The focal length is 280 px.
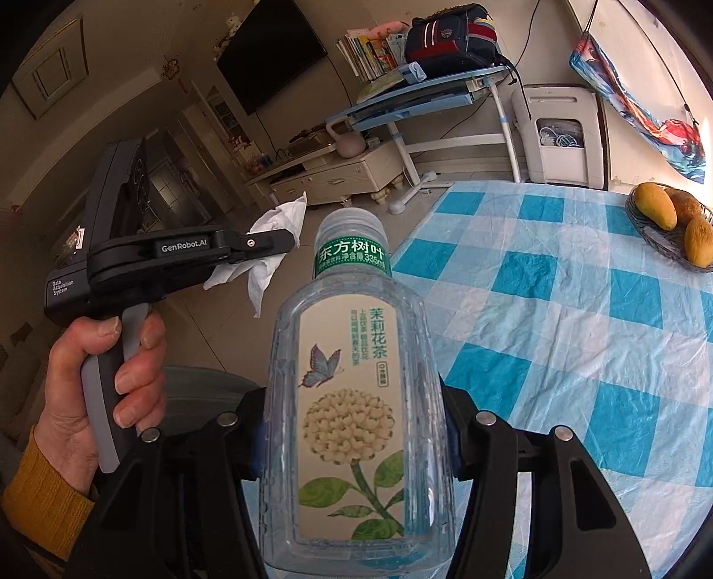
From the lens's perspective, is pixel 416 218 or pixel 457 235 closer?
pixel 457 235

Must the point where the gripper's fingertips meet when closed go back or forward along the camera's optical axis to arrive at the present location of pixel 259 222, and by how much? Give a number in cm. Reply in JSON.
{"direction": "forward", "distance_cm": 7.0}

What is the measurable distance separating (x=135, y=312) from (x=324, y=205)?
1.923m

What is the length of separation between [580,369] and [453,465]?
13.8 cm

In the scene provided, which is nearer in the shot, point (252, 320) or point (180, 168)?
point (252, 320)

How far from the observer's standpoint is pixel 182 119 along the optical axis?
2852mm

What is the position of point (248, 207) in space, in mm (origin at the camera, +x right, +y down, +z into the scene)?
(-1536, -1297, 3524)

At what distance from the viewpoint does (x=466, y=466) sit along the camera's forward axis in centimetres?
6.2

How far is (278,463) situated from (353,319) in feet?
0.163

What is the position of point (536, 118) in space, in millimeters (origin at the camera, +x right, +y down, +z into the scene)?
(686, -689, 703)

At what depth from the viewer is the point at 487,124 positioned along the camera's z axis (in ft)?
3.358

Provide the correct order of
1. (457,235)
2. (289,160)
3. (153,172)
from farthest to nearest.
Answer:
(153,172) → (289,160) → (457,235)

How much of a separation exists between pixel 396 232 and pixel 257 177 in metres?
1.590

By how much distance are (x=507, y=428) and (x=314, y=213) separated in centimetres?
198.6

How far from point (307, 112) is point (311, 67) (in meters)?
0.404

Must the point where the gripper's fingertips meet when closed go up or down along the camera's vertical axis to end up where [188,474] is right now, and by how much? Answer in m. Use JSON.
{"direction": "down", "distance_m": 0.017}

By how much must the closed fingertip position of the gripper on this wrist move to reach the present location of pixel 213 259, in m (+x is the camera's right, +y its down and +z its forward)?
(-0.085, -0.060, 0.015)

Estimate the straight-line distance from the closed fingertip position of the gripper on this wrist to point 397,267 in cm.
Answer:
18.1

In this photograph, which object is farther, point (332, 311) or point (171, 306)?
point (171, 306)

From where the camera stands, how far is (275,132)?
209.6cm

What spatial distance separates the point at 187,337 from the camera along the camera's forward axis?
59.36 inches

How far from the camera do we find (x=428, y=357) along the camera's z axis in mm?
86

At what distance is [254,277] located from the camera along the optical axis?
0.646ft

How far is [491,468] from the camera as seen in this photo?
54mm

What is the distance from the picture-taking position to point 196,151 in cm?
348.4

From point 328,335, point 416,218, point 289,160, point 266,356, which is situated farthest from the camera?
point 289,160

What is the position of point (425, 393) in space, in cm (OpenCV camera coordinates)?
(2.0, 2.8, 7.6)
